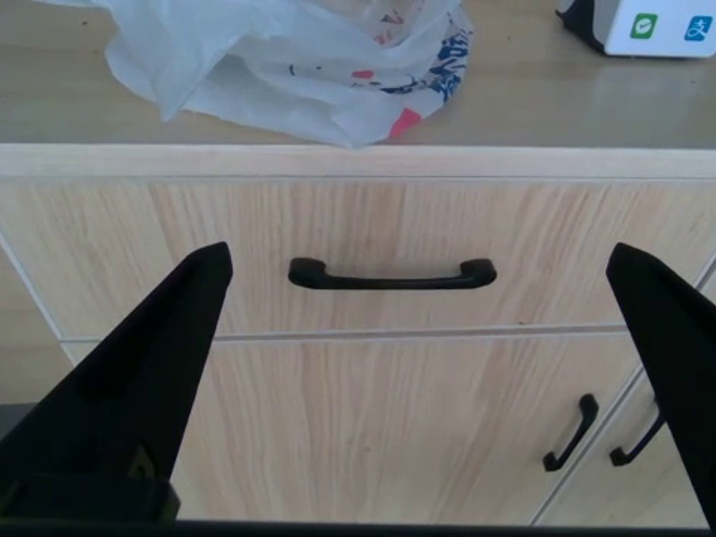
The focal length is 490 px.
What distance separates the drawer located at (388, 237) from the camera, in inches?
11.0 in.

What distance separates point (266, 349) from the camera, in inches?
13.4 in.

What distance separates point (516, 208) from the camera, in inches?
10.6 in.

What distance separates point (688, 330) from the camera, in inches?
3.6 in.

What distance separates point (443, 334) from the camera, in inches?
13.2 in.

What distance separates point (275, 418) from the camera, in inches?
15.7 in.

